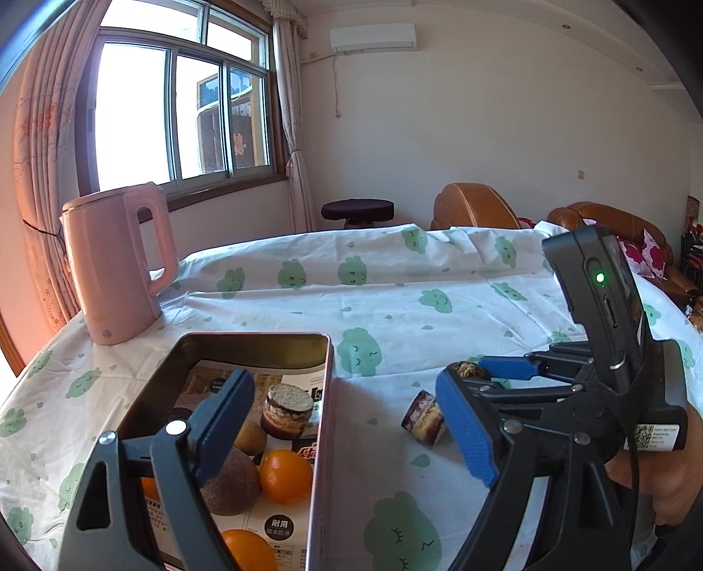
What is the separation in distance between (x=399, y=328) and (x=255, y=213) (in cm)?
177.4

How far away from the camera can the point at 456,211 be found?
1.410m

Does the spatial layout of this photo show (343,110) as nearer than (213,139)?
No

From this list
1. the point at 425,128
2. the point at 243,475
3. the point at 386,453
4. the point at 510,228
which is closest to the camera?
the point at 243,475

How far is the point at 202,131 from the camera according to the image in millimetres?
1270

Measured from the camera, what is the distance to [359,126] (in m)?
2.074

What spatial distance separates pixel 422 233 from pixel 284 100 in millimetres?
2101

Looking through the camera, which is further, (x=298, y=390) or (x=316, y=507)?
(x=298, y=390)

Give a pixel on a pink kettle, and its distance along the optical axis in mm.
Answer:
[117,259], 264 mm

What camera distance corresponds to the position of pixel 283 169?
6.869 ft

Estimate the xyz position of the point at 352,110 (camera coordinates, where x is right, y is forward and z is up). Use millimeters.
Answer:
(76, 2008, 1737)

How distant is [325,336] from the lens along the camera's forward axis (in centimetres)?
21.7

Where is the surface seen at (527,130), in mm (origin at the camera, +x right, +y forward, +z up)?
(1690, 1668, 1568)

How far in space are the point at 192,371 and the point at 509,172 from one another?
8.821 feet

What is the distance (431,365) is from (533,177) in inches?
104.44

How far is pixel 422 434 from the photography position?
16.1cm

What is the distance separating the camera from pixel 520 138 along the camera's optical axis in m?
1.729

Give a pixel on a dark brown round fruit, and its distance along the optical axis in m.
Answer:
(470, 370), 0.195 m

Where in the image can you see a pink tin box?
[323,439]

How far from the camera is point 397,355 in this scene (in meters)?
0.255
